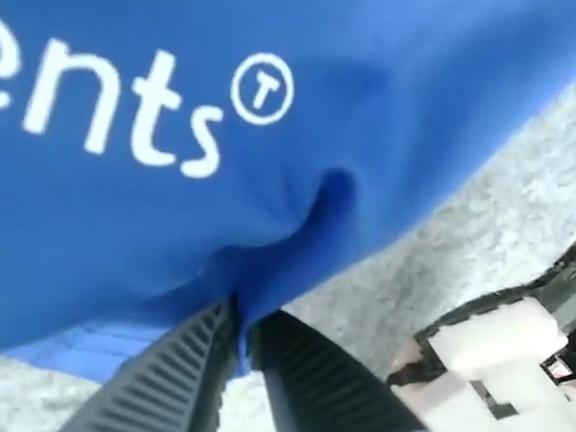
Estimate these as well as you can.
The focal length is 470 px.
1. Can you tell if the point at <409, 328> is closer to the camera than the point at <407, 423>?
no
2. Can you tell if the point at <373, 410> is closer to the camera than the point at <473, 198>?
yes
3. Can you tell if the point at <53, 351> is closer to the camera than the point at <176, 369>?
no
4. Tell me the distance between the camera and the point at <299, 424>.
0.084 metres
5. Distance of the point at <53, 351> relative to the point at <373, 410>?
0.079 metres
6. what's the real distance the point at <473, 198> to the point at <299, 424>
0.095 metres
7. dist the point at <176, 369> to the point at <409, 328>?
0.121 metres
